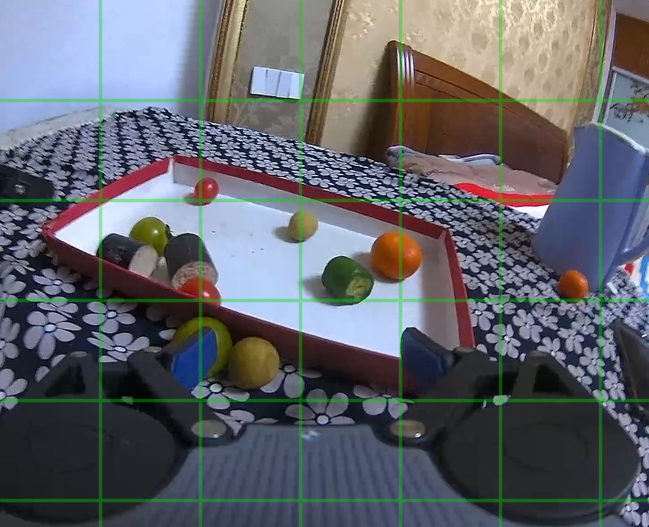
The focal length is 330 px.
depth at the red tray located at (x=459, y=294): 9.8 in.
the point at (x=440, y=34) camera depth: 45.6 in.
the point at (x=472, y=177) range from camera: 44.1 in.
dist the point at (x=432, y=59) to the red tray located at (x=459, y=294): 51.4 in.
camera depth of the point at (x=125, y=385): 3.0 in.
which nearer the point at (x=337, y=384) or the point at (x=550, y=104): The point at (x=337, y=384).
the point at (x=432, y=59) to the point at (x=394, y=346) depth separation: 36.9 in.
